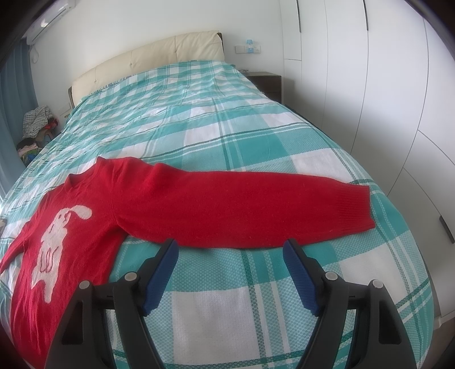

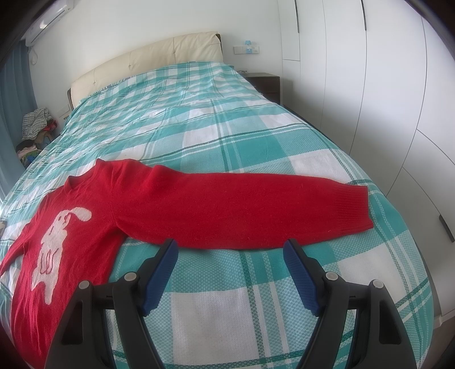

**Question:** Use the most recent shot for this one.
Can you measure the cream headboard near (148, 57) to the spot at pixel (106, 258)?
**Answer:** It's about 161.7 cm.

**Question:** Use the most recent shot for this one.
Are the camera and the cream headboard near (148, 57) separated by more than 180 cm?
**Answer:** No

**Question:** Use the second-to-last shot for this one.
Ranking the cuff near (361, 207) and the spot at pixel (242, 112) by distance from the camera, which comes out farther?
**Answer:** It would be the spot at pixel (242, 112).

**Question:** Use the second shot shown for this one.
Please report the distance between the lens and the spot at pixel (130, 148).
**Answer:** Roughly 37.2 cm.

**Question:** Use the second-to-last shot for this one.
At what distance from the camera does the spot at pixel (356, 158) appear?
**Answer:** That's 85.8 cm.

